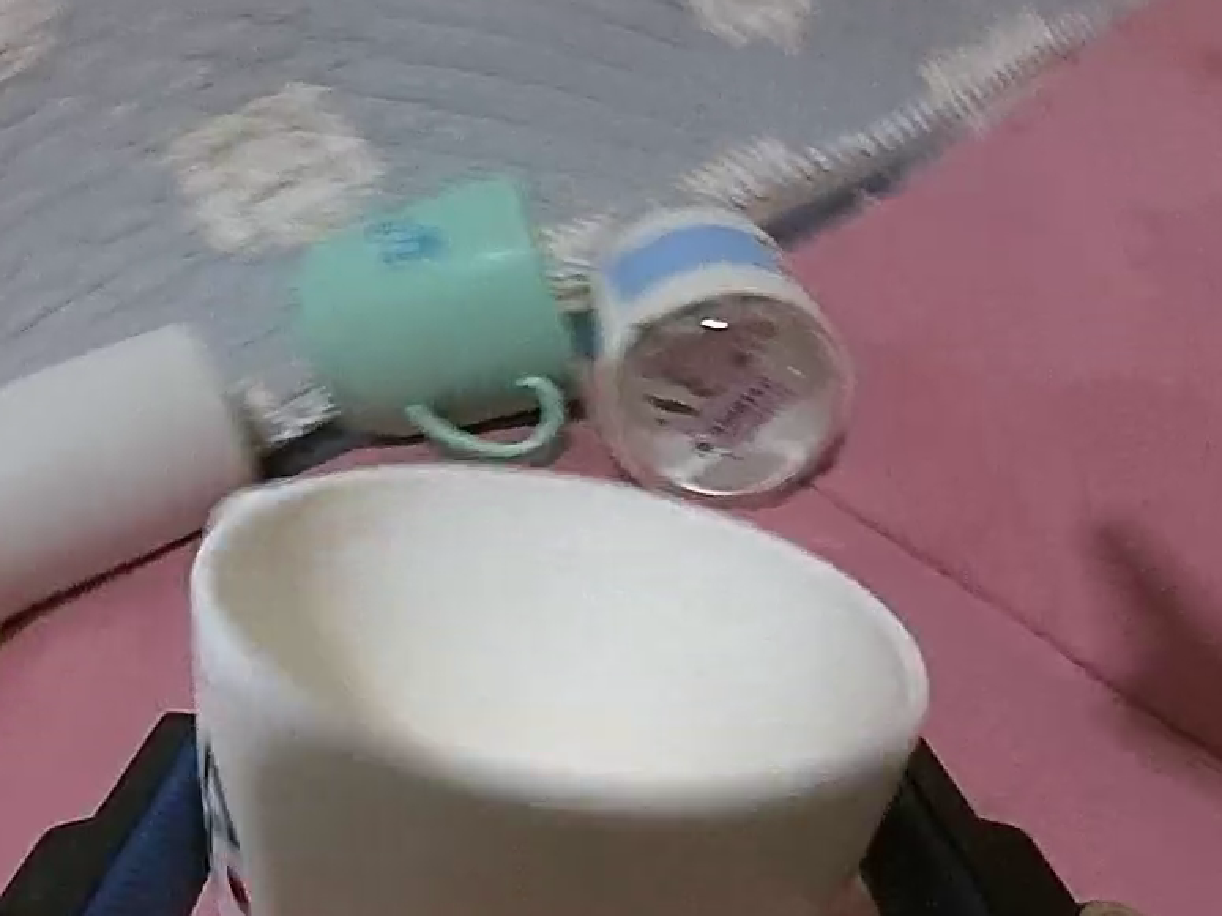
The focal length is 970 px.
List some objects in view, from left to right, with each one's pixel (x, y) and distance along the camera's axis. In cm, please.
- green mug: [429, 317], 32.5 cm
- white cylindrical container: [715, 376], 30.3 cm

